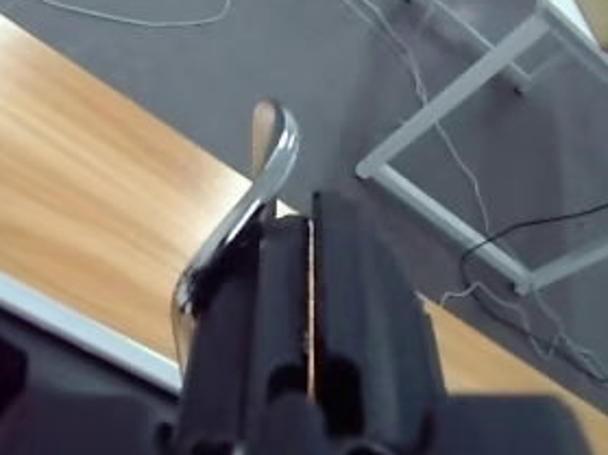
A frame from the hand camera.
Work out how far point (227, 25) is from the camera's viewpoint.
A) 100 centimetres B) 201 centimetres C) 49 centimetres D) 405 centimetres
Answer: B
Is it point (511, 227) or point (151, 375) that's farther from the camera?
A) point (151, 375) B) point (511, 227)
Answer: B
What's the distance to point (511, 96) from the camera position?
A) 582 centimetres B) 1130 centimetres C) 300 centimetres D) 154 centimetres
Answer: C
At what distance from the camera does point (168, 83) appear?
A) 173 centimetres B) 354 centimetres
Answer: A
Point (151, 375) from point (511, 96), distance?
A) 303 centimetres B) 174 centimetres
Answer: A
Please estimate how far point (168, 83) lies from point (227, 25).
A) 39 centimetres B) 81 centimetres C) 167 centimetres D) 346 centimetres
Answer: A
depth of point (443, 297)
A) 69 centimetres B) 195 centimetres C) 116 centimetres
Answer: B
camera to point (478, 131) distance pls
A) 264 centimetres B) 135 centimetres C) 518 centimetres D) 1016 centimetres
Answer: A
